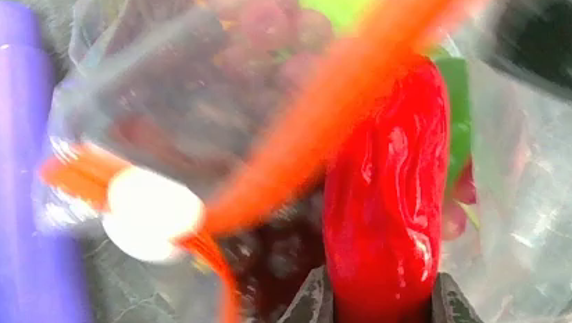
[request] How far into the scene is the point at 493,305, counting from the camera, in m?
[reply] Looks like 0.318 metres.
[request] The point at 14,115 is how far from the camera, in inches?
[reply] Looks like 10.1 inches.
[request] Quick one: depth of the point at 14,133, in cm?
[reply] 25.5 centimetres, roughly.
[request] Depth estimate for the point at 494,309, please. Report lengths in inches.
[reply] About 12.5 inches.
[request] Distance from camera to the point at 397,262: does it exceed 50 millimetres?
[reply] Yes
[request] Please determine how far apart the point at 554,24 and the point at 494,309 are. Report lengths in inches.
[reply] Close to 10.9 inches.
